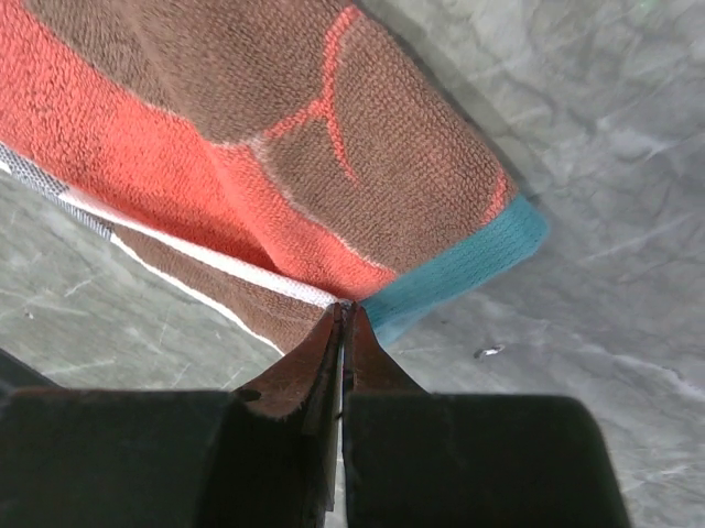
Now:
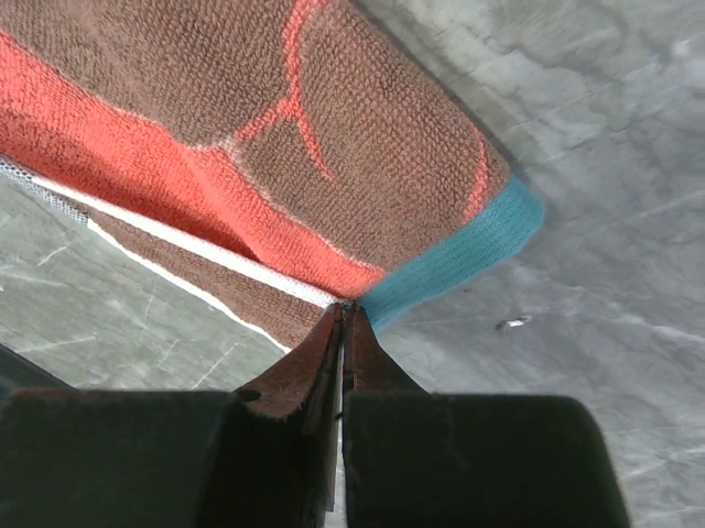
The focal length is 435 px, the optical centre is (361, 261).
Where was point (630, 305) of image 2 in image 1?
[590, 336]
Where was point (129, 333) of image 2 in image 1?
[145, 358]
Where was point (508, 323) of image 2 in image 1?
[484, 352]
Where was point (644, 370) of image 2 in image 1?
[611, 395]
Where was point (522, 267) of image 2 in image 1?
[491, 302]
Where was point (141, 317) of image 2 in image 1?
[156, 343]
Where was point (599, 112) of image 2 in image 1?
[543, 173]
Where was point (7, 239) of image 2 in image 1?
[38, 273]
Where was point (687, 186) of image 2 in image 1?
[626, 234]
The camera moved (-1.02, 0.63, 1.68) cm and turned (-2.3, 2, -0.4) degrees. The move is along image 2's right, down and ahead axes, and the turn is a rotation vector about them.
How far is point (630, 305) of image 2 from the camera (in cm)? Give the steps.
Match in image 1: (590, 336)
Lens distortion: small
With the camera's turn undone = (590, 336) rotated by (2.3, -2, 0.4) degrees = (569, 318)
Shift in x = 569 - 630 = -61 px
Pixels from centre = 569 - 361 = 208 px
Depth = (focal length * move right - pixels from centre * move ahead) / shift = (435 * (-1.02) - 208 * 1.68) / (-61) = (-443.7 - 349.44) / (-61) = -793.14 / (-61) = 13.0 cm
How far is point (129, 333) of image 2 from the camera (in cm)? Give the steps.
Match in image 1: (145, 358)
Lens distortion: small
With the camera's turn undone = (145, 358) rotated by (2.3, -2, 0.4) degrees = (127, 340)
Shift in y = 340 - 333 = 7 px, too small to triangulate
Depth: about 22.3 cm
